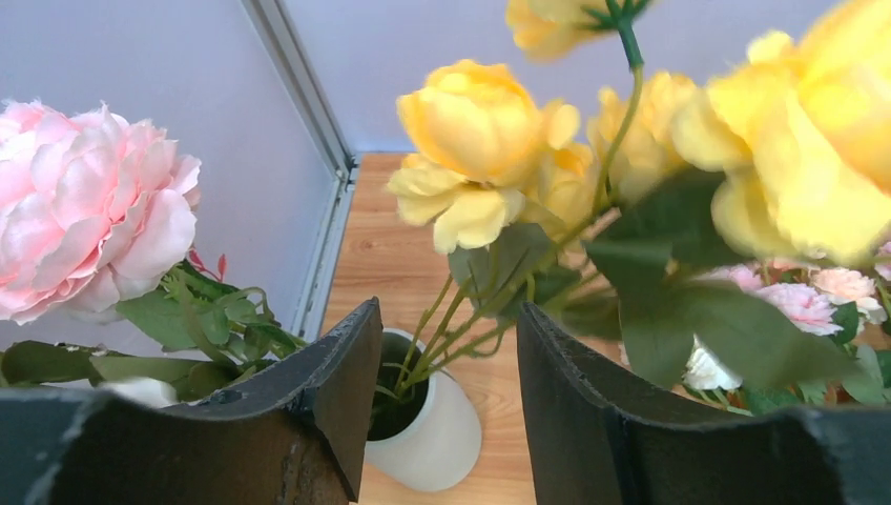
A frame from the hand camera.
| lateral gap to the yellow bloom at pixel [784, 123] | 3 inches to the right |
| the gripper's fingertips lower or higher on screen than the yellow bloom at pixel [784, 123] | lower |
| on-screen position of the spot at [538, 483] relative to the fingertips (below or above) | below |
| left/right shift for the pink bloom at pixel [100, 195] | 4 inches to the left |
